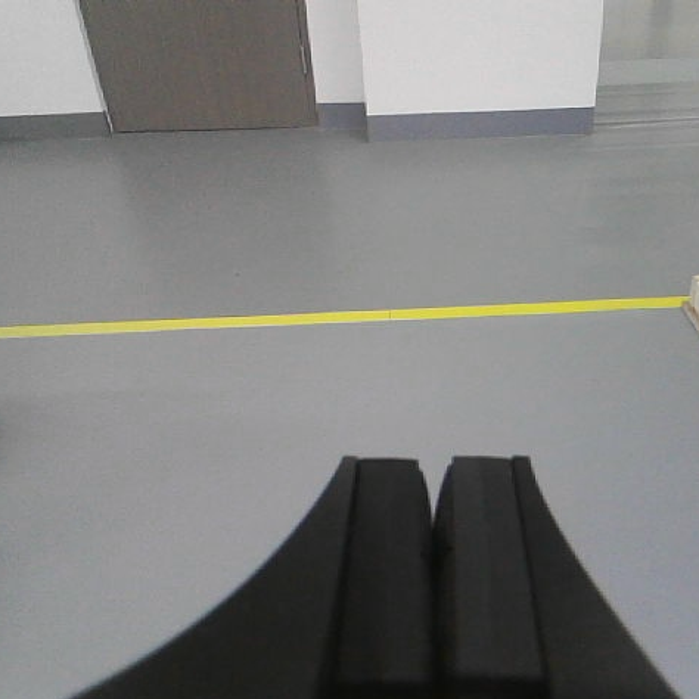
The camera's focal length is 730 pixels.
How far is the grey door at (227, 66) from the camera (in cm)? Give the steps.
Physical size ≈ 91.3 cm
Edge pixels: (95, 66), (310, 66)
Size in the image = 310 − 95 = 215 px
Depth = focal length × physical size / size in the image = 730 × 91.3 / 215 = 310.0 cm
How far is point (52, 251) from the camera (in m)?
2.283
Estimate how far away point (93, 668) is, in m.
1.060
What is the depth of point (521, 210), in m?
2.419
